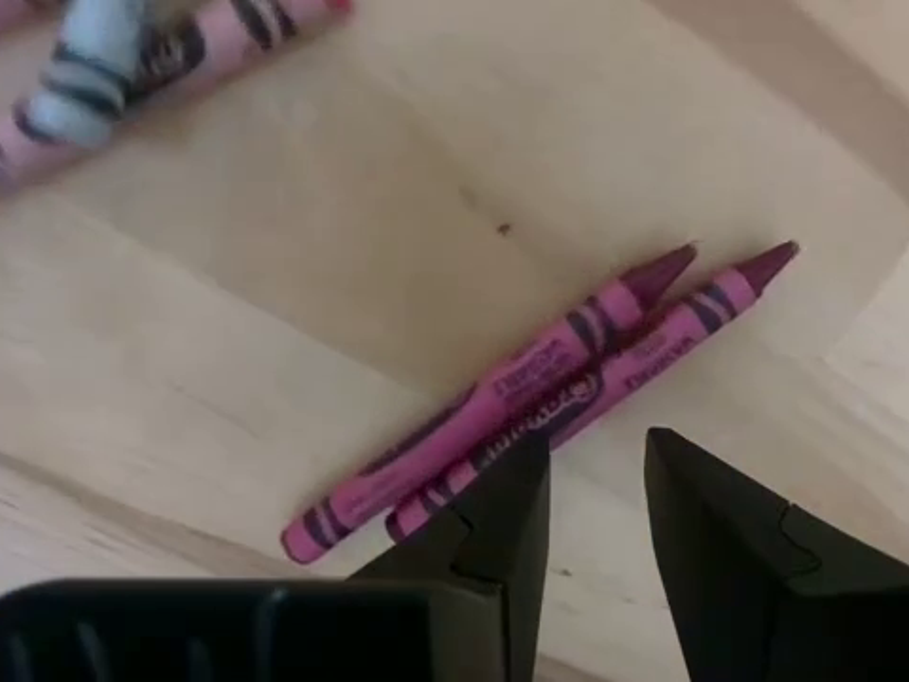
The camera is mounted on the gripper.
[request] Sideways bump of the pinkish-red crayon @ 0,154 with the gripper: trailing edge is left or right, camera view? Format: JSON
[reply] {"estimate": "right"}
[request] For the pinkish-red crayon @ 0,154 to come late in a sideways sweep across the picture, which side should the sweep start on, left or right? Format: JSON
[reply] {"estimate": "right"}
